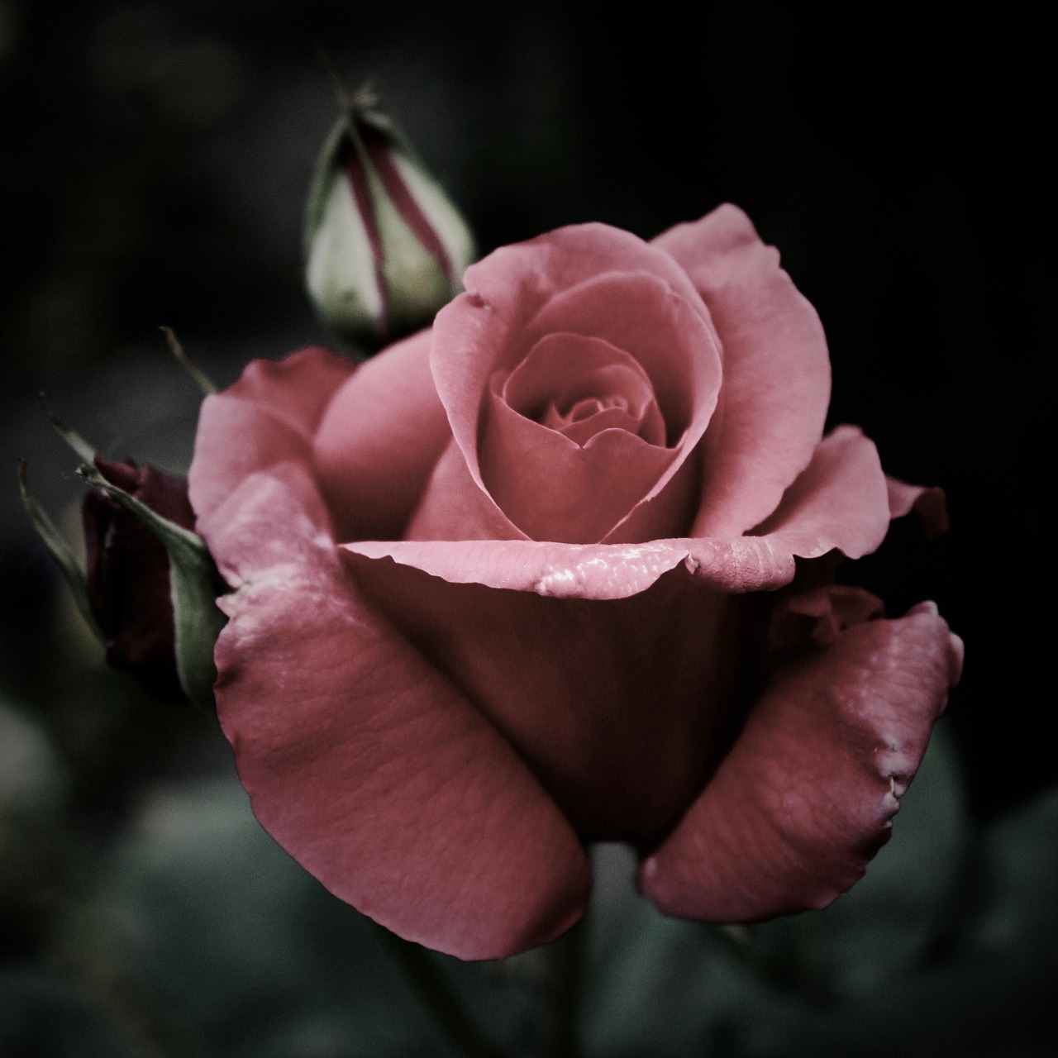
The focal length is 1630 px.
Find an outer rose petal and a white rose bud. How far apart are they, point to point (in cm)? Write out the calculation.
Outer rose petal: pixel (359, 703), depth: about 15.3 cm
White rose bud: pixel (380, 233), depth: about 20.2 cm
Gap across the image: about 5.3 cm
Depth gap = 20.2 - 15.3 = 4.9 cm
Straight-line distance = sqrt(gap across the image^2 + depth gap^2) = sqrt(5.3^2 + 4.9^2) = 7.2 cm
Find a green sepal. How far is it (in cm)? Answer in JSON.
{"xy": [183, 590], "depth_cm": 17.1}
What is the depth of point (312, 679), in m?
0.15
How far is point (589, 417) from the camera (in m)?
0.16
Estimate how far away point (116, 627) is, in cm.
17.9
